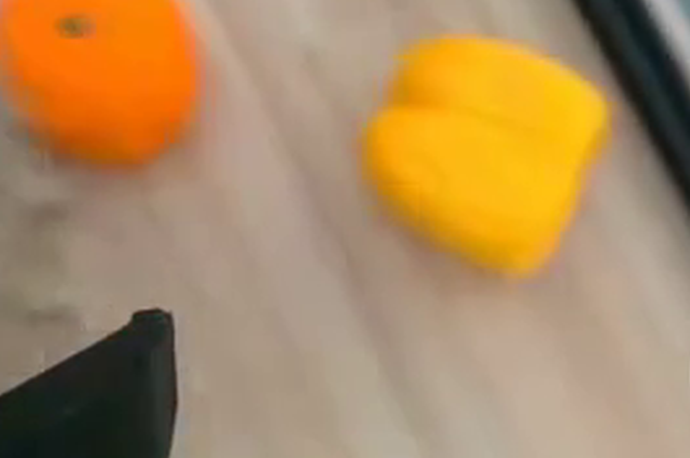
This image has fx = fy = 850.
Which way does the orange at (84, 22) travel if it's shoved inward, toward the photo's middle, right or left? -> Right
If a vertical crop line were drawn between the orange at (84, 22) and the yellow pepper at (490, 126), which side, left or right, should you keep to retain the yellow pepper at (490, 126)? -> Right
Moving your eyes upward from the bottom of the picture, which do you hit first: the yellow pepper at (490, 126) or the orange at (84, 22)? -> The yellow pepper
